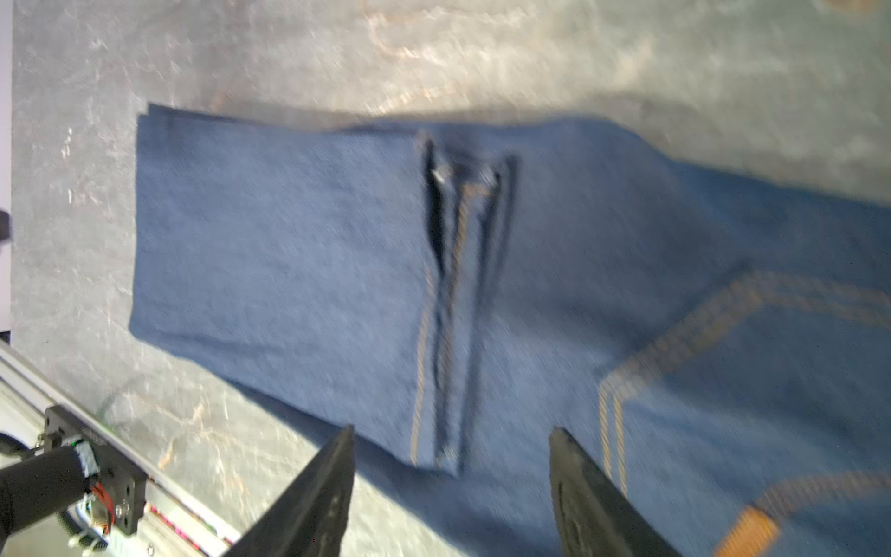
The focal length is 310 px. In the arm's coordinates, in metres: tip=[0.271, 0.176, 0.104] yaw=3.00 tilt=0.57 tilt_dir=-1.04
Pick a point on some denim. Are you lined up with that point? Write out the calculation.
Denim: pixel (456, 287)
Spot straight below the gripper: (496, 370)
Gap right in the picture ≈ -0.018 m
Gap up in the picture ≈ 0.040 m
Picture right, in the arm's axes = (cos(yaw), sin(yaw)) = (cos(3.00), sin(3.00)) = (-0.990, 0.141)
Picture up, in the arm's axes = (-sin(yaw), cos(yaw)) = (-0.141, -0.990)
Move = gap right · picture right + gap up · picture up = -0.018 · (-0.990, 0.141) + 0.040 · (-0.141, -0.990) = (0.012, -0.042) m
New position = tip + move = (0.271, 0.176) + (0.012, -0.042) = (0.283, 0.134) m
Length of the move = √(0.012² + (-0.042)²) = 0.044 m
Lined up (within 0.02 m)? 0.044 ≥ 0.02, so no
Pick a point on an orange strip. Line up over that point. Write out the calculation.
Orange strip: pixel (753, 534)
Spot straight below the gripper: (496, 370)
Gap right in the picture ≈ 0.107 m
Gap up in the picture ≈ -0.055 m
Picture right, in the arm's axes = (cos(yaw), sin(yaw)) = (cos(3.00), sin(3.00)) = (-0.990, 0.141)
Picture up, in the arm's axes = (-sin(yaw), cos(yaw)) = (-0.141, -0.990)
Move = gap right · picture right + gap up · picture up = 0.107 · (-0.990, 0.141) + (-0.055) · (-0.141, -0.990) = (-0.098, 0.070) m
New position = tip + move = (0.271, 0.176) + (-0.098, 0.070) = (0.173, 0.246) m
Length of the move = √((-0.098)² + 0.070²) = 0.120 m
Lined up before the move (within 0.02 m)? 0.120 ≥ 0.02, so no
